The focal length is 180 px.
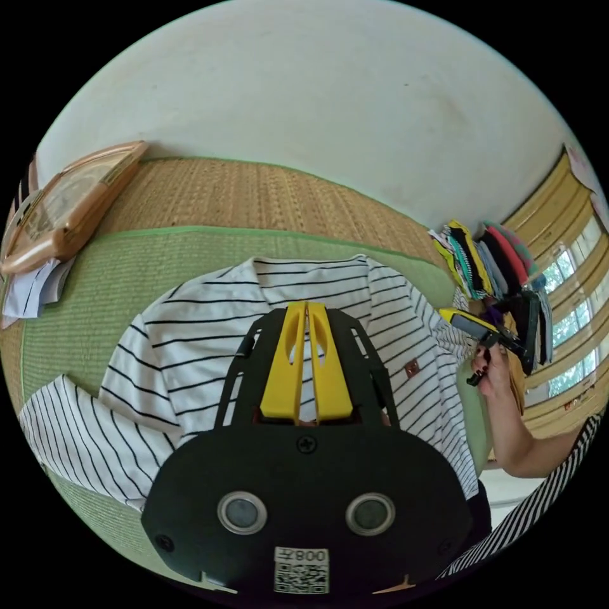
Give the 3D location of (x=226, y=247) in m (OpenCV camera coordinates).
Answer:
(-0.129, -0.100, 0.258)

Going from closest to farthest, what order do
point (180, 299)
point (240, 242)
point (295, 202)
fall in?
point (180, 299) < point (240, 242) < point (295, 202)

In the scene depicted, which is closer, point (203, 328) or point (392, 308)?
point (203, 328)

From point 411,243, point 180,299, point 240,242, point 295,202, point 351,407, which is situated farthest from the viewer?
point 411,243

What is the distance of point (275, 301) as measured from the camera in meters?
0.247

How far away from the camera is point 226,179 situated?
1.100 feet

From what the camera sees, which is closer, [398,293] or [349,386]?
[349,386]

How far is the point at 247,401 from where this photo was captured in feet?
0.208

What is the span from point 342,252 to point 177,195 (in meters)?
0.376

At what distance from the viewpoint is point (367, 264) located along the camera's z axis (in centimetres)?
36.0

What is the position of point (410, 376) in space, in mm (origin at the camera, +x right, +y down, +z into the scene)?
(194, 124, 289)

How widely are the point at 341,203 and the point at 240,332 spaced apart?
0.468 m

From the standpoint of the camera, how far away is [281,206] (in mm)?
358

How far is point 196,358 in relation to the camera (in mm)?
173

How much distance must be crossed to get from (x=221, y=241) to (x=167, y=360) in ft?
0.645

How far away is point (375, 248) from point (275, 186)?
30.5 centimetres

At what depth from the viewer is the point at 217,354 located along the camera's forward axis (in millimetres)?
185

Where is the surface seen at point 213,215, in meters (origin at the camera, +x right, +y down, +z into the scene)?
(-0.174, -0.176, 0.278)

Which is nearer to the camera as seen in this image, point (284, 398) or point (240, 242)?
point (284, 398)

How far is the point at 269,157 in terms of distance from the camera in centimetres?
41.6

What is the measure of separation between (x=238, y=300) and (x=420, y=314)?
1.273 feet

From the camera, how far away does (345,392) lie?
68mm

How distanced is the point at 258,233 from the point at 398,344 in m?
0.330
